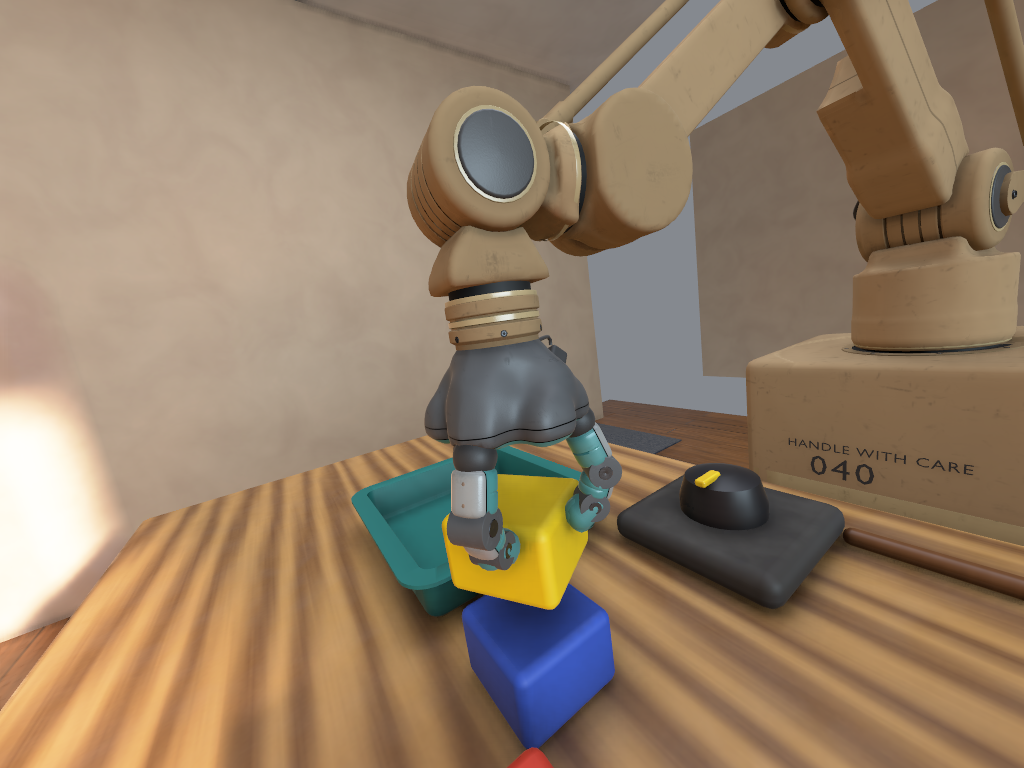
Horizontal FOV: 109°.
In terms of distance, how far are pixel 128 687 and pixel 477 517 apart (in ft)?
1.396

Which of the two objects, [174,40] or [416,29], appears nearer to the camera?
[174,40]

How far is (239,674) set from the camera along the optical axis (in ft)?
1.107

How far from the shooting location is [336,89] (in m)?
2.204

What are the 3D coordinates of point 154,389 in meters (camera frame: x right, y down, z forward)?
(-1.792, 0.028, 1.839)

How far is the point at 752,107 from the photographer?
3.868 metres

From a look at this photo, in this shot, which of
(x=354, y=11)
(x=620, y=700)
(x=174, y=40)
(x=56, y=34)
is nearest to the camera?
(x=620, y=700)

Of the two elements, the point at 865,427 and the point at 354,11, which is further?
the point at 354,11

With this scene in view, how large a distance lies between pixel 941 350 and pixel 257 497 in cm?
115.0

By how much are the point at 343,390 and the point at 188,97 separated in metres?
1.655

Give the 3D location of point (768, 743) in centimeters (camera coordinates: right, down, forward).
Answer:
(16.1, 22.6, 23.1)

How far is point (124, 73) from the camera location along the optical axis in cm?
171.8

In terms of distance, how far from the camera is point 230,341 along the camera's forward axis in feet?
6.548

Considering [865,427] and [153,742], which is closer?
[153,742]

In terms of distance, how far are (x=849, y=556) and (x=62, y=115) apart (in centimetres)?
297.4

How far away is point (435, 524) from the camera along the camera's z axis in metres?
0.547

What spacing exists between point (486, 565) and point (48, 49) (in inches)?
113.30

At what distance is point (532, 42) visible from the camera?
103.59 inches

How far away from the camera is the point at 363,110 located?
2.293m

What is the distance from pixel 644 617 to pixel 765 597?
0.341ft

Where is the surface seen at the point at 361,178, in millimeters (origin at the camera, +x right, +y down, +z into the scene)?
(-948, -1294, 2310)

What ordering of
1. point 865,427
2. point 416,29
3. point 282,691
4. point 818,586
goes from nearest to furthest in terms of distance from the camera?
1. point 282,691
2. point 818,586
3. point 865,427
4. point 416,29

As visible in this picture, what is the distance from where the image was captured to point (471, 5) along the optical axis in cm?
225.8
